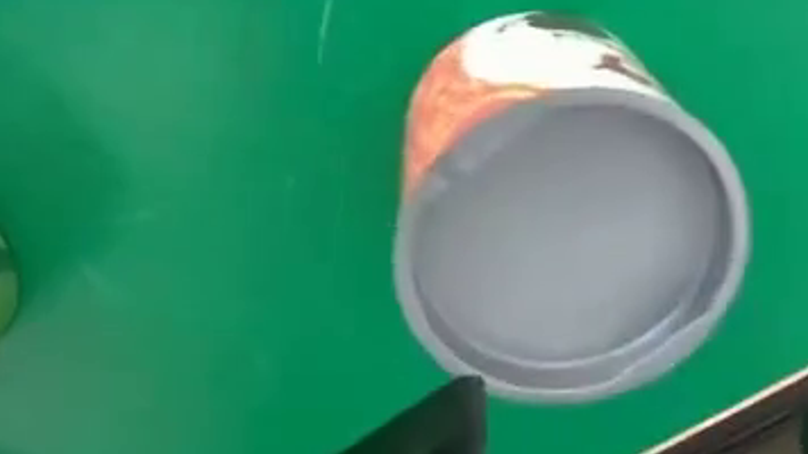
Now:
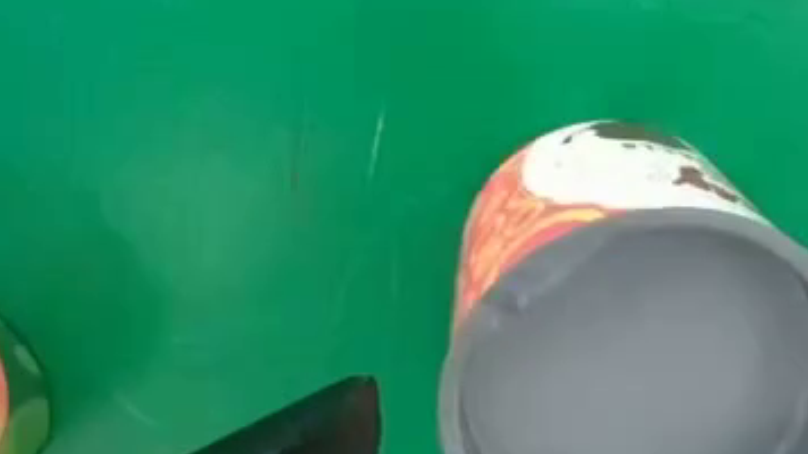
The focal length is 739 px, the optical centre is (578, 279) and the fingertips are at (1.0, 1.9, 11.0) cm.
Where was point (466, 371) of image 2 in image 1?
[417, 232]
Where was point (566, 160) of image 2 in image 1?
[501, 46]
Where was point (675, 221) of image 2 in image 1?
[597, 100]
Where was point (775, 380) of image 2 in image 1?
[678, 242]
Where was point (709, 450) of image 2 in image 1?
[623, 303]
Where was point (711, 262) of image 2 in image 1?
[626, 136]
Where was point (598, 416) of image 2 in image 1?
[530, 272]
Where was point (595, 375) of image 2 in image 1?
[528, 237]
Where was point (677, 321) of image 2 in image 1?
[597, 189]
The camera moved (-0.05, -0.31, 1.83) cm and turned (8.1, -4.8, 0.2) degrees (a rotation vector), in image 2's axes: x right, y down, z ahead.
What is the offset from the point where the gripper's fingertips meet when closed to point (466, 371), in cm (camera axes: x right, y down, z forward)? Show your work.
Match in image 1: (417, 232)
Lens distortion: small
With the camera's turn undone = (417, 232) rotated by (-8.1, 4.8, -0.2) degrees = (481, 337)
Shift in y = 337 − 371 = -34 px
Pixels from centre = 337 − 279 = 58 px
Depth = (focal length × move down − pixels from centre × move ahead) / shift = (739 × (-0.31) − 58 × 1.83) / (-34) = (-229.09 − 106.14) / (-34) = -335.23 / (-34) = 9.9 cm
Right of the camera = (x − centre x) × depth / focal length = (466 − 578) × 9.9 / 739 = -1.5 cm
Down from the camera = (y − centre y) × depth / focal length = (371 − 279) × 9.9 / 739 = 1.2 cm
From the fingertips = (right, down, depth) − fingertips = (-1.5, 1.2, 9.9) − (1.0, 1.9, 11.0) = (-2.5, -0.7, -1.1) cm
Between the fingers? maybe
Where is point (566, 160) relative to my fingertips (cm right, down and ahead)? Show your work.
Match in image 1: (501, 46)
Lens distortion: small
With the camera's turn undone = (501, 46) rotated by (-8.1, 4.8, -0.2) degrees = (564, 158)
Shift in x = 564 − 566 = -2 px, too small to triangulate
Depth ≈ 12.0 cm
Right of the camera = (x − centre x) × depth / focal length = (566 − 578) × 12.0 / 739 = -0.2 cm
Down from the camera = (y − centre y) × depth / focal length = (160 − 279) × 12.0 / 739 = -1.9 cm
From the fingertips = (right, down, depth) − fingertips = (-0.2, -1.9, 12.0) − (1.0, 1.9, 11.0) = (-1.2, -3.8, 1.0) cm
Between the fingers? no
